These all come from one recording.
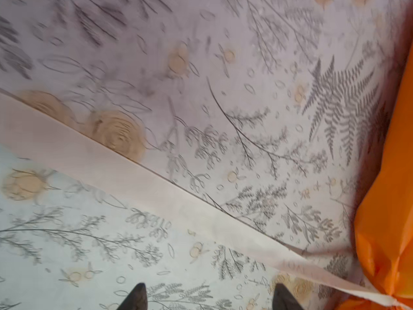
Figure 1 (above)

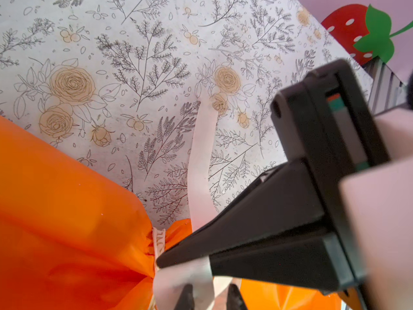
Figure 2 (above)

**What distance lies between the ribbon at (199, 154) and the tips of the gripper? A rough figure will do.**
0.18 metres.

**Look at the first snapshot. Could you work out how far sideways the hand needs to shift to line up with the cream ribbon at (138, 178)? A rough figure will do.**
Left: 0.05 metres.

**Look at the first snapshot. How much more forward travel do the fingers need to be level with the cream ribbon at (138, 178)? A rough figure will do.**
0.08 metres.

